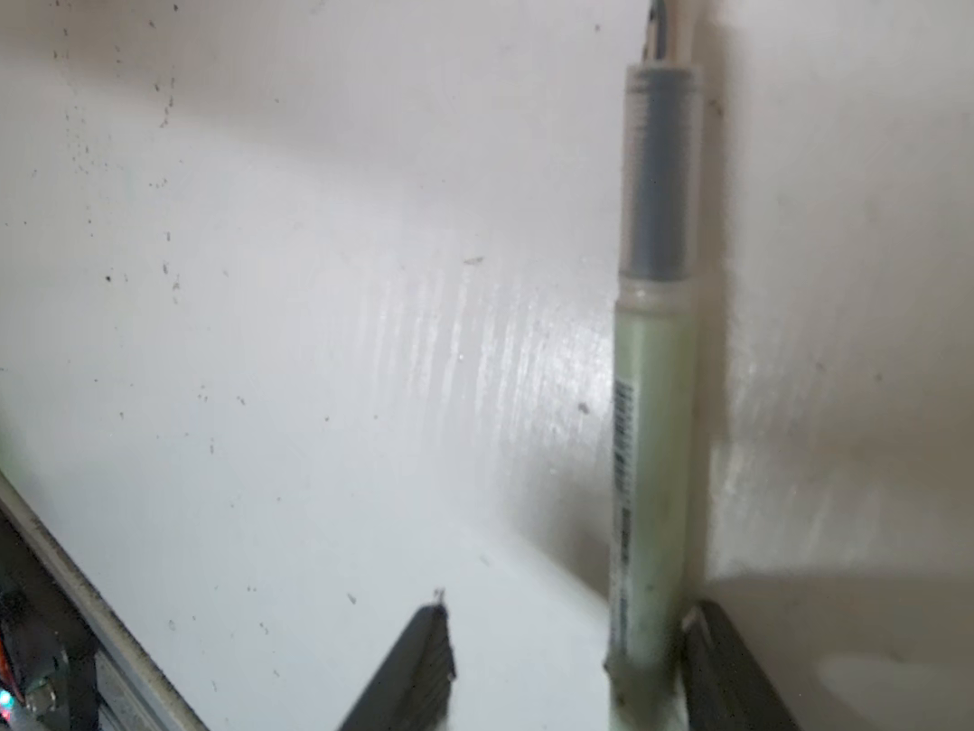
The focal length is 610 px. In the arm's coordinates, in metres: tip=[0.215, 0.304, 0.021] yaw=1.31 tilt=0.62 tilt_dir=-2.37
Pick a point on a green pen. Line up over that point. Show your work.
Green pen: pixel (664, 96)
Where the gripper would land: (604, 588)
Error right in the picture: about 0.013 m
Error up in the picture: about 0.077 m
Picture right, in the arm's axes = (cos(yaw), sin(yaw)) = (cos(1.31), sin(1.31)) = (0.258, 0.966)
Picture up, in the arm's axes = (-sin(yaw), cos(yaw)) = (-0.966, 0.258)
Move = error right * picture right + error up * picture up = 0.013 * (0.258, 0.966) + 0.077 * (-0.966, 0.258) = (-0.071, 0.032) m
Target = tip + move = (0.215, 0.304) + (-0.071, 0.032) = (0.144, 0.336) m
Length of the move = sqrt((-0.071)^2 + 0.032^2) = 0.078 m
Lined up before moving (within 0.02 m)? 0.078 >= 0.02, so no
